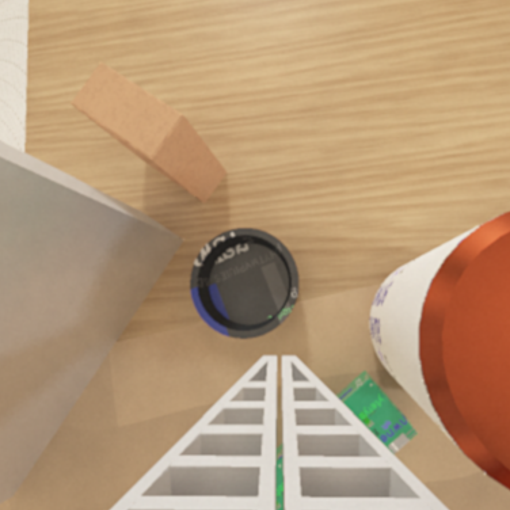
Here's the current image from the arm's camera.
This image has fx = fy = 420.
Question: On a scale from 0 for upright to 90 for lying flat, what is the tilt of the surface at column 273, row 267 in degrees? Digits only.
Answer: 90

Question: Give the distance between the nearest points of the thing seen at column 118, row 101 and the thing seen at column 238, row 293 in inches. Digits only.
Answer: 1

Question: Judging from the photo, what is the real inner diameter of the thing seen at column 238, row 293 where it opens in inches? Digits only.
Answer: 2

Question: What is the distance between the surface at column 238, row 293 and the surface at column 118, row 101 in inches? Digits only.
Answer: 4

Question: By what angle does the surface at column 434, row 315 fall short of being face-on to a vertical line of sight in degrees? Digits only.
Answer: 45

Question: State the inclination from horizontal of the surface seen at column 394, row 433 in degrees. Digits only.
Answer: 0

